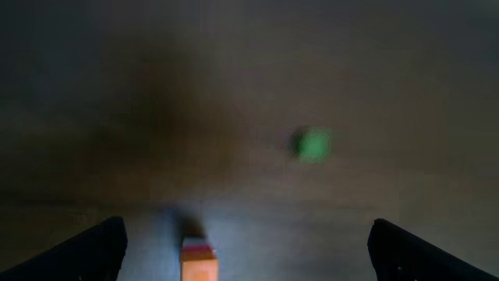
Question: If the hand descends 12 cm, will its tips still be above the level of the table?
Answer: yes

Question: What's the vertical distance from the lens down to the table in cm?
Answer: The camera is at 26.3 cm.

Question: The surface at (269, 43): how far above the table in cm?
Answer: It's 0.0 cm up.

